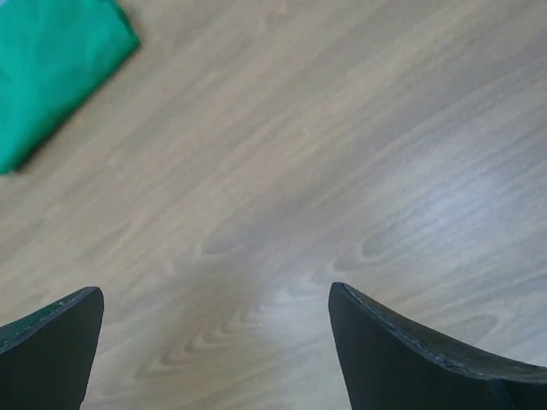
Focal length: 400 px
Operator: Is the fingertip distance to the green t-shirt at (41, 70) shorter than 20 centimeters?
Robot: No.
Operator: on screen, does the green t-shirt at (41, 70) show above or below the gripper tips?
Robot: Above.
